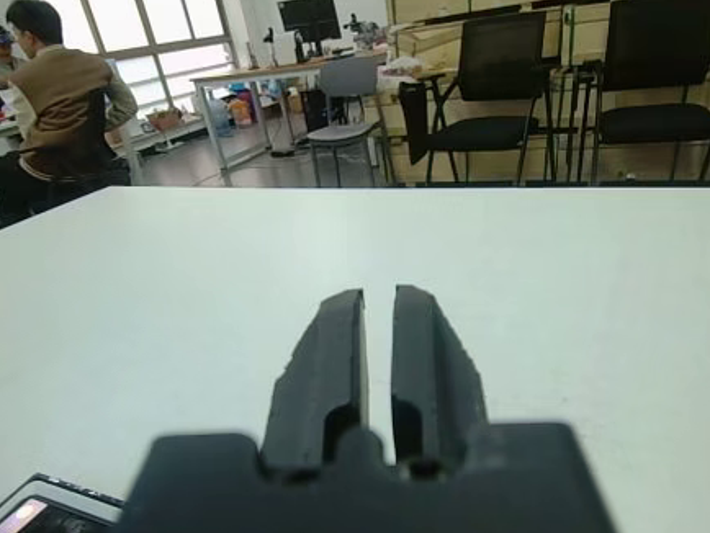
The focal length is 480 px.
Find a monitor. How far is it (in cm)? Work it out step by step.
Location: (306, 13)
Edge pixels: (284, 25), (335, 15)
Span in the image = sqrt((335 - 284)^2 + (25 - 15)^2) = 52 px
Real span: about 41.4 cm
Distance = focal length * real span / span in the image = 480 * 41.4 / 52 = 382.2 cm
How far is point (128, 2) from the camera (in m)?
4.423
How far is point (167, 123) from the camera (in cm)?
462.3
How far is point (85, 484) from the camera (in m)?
0.278
